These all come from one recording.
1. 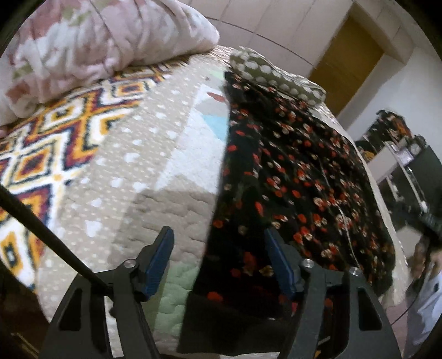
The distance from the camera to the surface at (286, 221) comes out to 18.6 cm.
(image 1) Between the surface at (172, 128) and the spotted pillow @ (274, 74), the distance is 47.1 cm.
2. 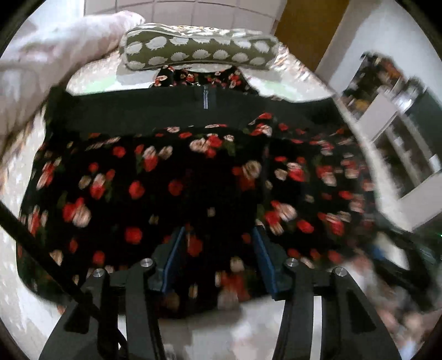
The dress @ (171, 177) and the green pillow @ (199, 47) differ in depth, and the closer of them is the dress.
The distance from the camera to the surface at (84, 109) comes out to 16.0 cm.
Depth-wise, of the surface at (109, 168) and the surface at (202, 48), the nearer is the surface at (109, 168).
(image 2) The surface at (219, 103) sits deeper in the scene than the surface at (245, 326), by 11.2 cm.
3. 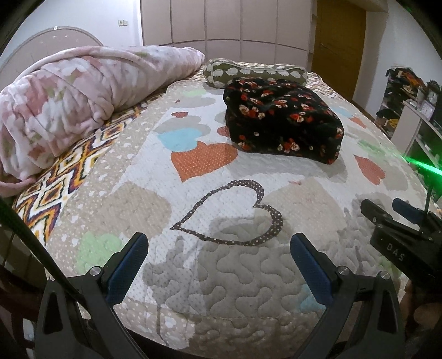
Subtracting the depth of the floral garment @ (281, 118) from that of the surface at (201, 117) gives 14.7 cm.
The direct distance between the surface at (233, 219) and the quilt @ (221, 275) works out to 7.0 cm.
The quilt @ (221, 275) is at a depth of 14.5 cm.
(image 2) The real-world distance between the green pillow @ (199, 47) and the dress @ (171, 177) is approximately 34.0 cm.
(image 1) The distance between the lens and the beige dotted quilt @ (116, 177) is 15.3 cm.
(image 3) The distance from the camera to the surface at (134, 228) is 17.8 cm.
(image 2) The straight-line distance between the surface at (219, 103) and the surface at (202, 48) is 20.1 cm.
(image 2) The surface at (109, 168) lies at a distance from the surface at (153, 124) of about 8.8 cm.
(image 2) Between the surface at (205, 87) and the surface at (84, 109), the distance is 18.3 cm.
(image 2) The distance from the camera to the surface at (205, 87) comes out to 22.7 cm.
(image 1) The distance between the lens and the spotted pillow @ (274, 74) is 47.9 cm.
